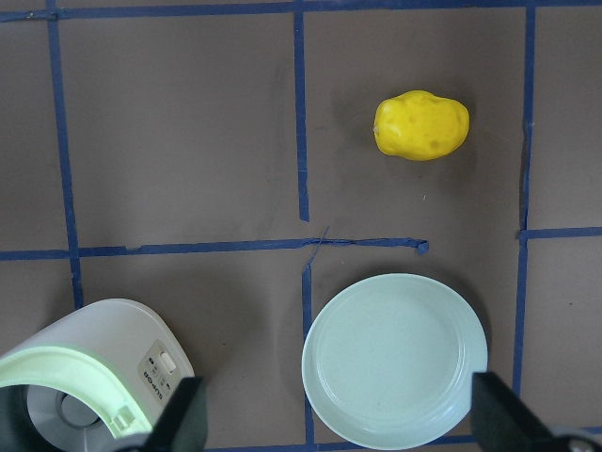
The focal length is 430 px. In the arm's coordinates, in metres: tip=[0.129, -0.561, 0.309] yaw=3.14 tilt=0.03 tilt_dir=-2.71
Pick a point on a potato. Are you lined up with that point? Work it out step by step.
Potato: pixel (422, 125)
Going straight down, the gripper lands at: (308, 256)
Gap right in the picture ≈ 0.105 m
Gap up in the picture ≈ 0.128 m
Picture right, in the arm's axes = (cos(yaw), sin(yaw)) = (cos(3.14), sin(3.14)) = (-1.000, 0.002)
Picture up, in the arm's axes = (-sin(yaw), cos(yaw)) = (-0.002, -1.000)
Move = gap right × picture right + gap up × picture up = 0.105 × (-1.000, 0.002) + 0.128 × (-0.002, -1.000) = (-0.105, -0.128) m
Target = tip + move = (0.129, -0.561) + (-0.105, -0.128) = (0.024, -0.689) m
Distance to move = √((-0.105)² + (-0.128)²) = 0.166 m
Lined up (within 0.02 m)? 0.166 ≥ 0.02, so no
